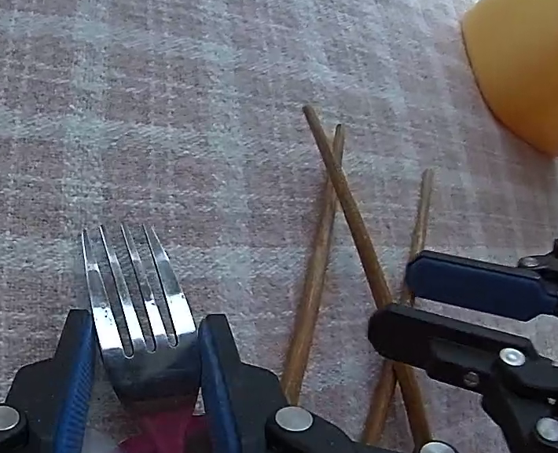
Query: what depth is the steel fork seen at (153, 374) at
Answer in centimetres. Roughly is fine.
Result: roughly 11 cm
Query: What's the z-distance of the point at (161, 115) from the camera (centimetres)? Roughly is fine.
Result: roughly 15 cm
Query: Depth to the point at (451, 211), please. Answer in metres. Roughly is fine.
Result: roughly 0.23 m
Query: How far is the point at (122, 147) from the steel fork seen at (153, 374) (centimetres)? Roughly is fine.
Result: roughly 7 cm
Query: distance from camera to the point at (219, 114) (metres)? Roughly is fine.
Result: roughly 0.17 m
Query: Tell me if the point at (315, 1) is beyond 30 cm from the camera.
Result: no
